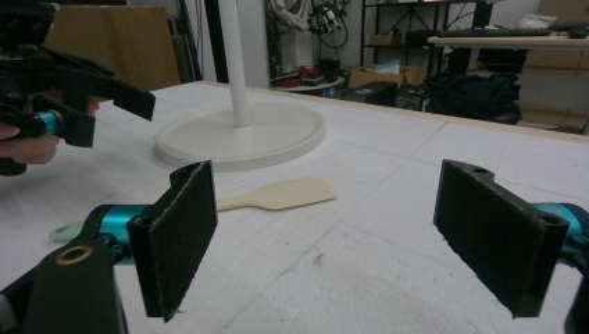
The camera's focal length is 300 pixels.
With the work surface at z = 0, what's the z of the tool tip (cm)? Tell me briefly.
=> The fingertips are 7.9cm off the work surface.
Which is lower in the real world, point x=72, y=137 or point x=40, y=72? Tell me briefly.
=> Of point x=72, y=137 and point x=40, y=72, point x=72, y=137 is lower.
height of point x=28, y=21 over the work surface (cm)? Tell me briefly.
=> Measured up from the work surface, point x=28, y=21 is at 14.1cm.
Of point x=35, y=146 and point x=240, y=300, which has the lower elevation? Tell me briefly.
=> The one that's lower is point x=240, y=300.
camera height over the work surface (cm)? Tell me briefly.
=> The lens's height over the work surface is 13.7cm.
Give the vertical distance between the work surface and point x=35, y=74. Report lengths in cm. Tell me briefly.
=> Measured up from the work surface, point x=35, y=74 is at 10.5cm.
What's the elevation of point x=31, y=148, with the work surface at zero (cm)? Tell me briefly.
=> Point x=31, y=148 is 4.9cm above the work surface.
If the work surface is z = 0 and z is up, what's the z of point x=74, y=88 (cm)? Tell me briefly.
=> Measured up from the work surface, point x=74, y=88 is at 9.0cm.
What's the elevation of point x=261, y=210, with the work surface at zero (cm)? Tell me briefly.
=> Measured up from the work surface, point x=261, y=210 is at 0.0cm.
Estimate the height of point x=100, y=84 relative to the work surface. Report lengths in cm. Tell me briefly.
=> Point x=100, y=84 is 9.1cm above the work surface.
